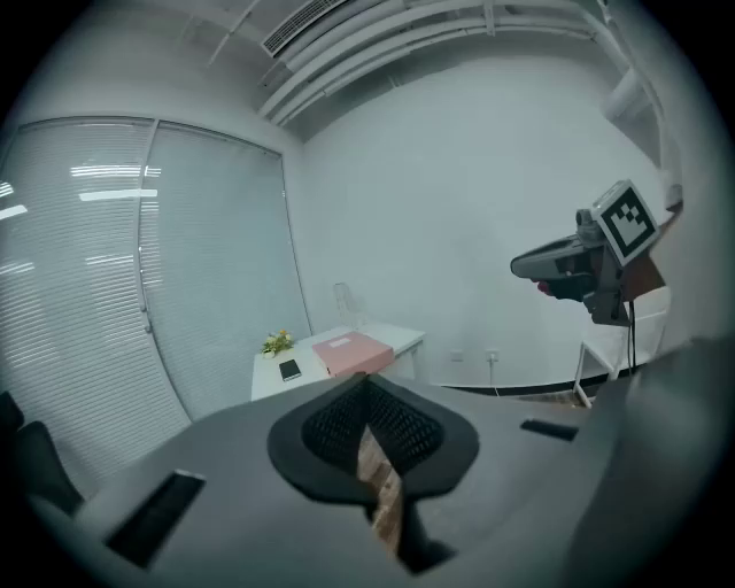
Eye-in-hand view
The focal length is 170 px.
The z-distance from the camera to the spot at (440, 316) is one thousand one hundred eighty millimetres.
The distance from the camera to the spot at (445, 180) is one thousand twenty-four millimetres.
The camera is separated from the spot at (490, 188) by eight hundred ninety-one millimetres.
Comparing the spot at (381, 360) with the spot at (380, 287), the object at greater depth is the spot at (380, 287).
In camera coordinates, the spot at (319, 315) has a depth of one thousand five hundred forty-two millimetres.
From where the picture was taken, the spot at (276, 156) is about one thousand three hundred twenty-four millimetres away.
